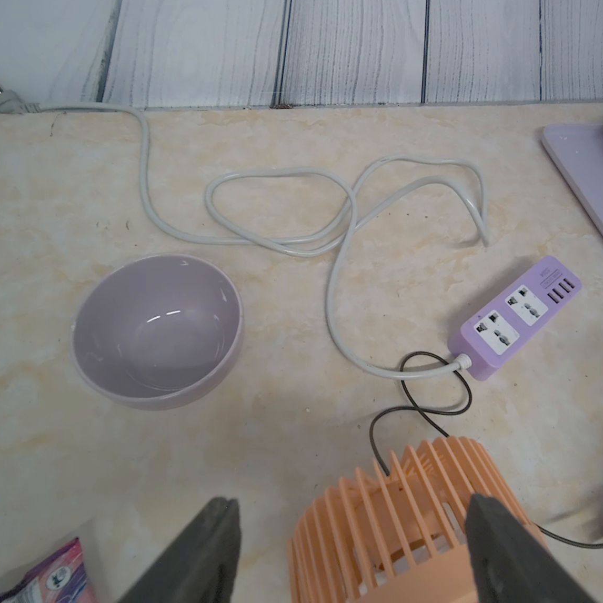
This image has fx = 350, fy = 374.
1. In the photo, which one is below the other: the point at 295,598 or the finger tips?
the point at 295,598
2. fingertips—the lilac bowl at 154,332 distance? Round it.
26 cm
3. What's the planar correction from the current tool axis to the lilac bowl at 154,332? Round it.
left by 15 cm and down by 7 cm
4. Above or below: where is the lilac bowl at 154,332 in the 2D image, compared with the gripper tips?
above
